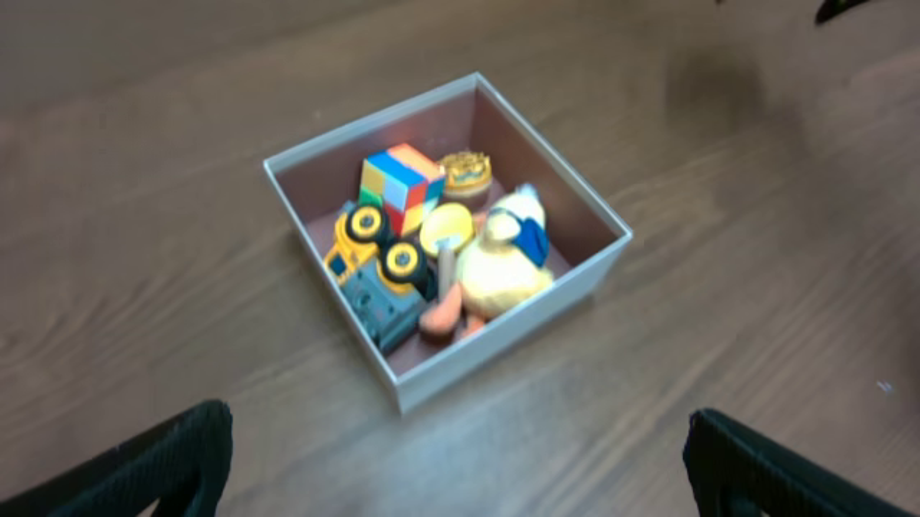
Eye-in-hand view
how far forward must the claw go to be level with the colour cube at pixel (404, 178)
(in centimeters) 28.8
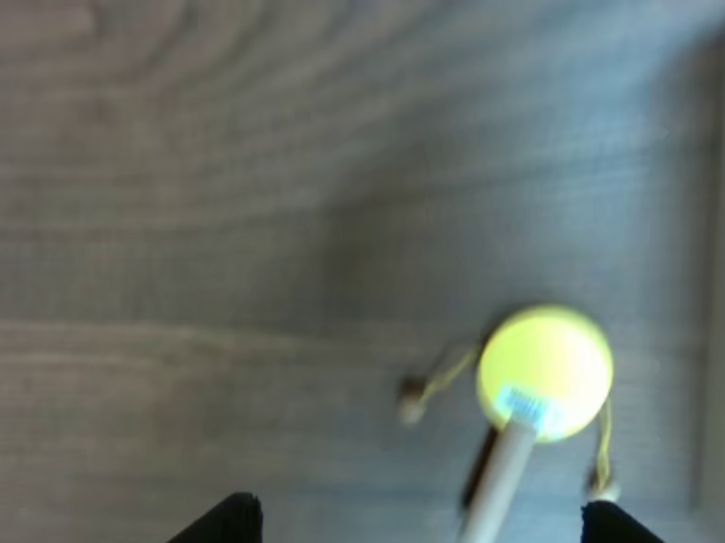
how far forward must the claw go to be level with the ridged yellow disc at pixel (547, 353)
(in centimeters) 11.8
